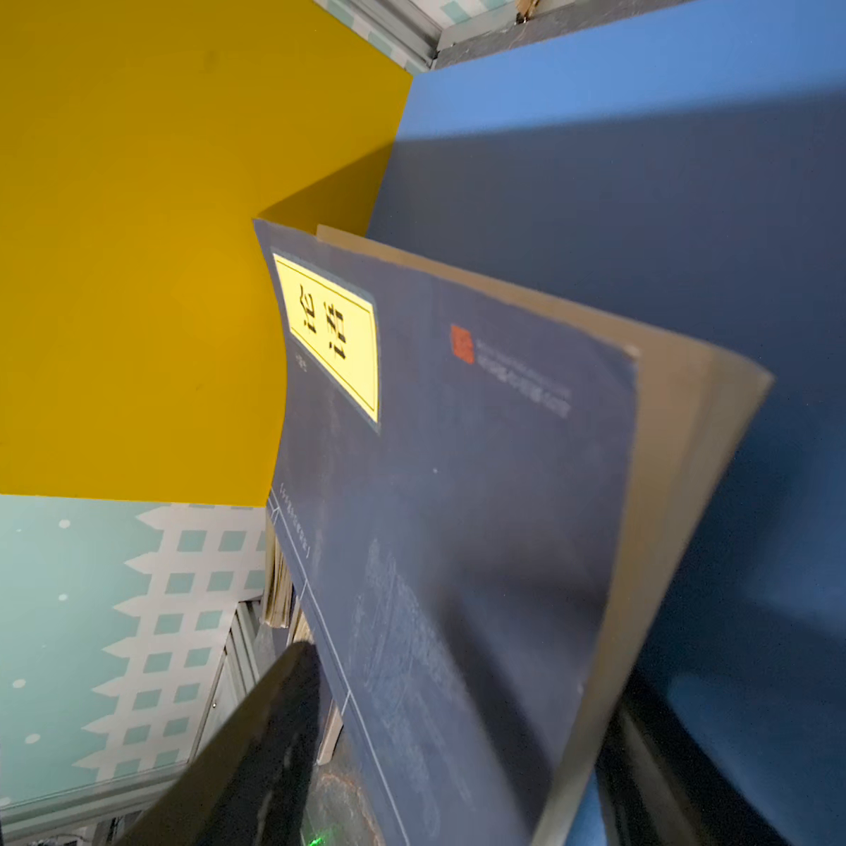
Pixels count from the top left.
(1) Compute the x-y correction (tool frame, no approach) needed to point the gripper at the yellow label at pixel (x=330, y=319). Report lengths in mm.
Solution: 37 left, 42 up
(2) how much further forward from the jaw tips to the yellow label at pixel (x=330, y=319)
Report lengths in mm. Leave out the unit.
Solution: 86
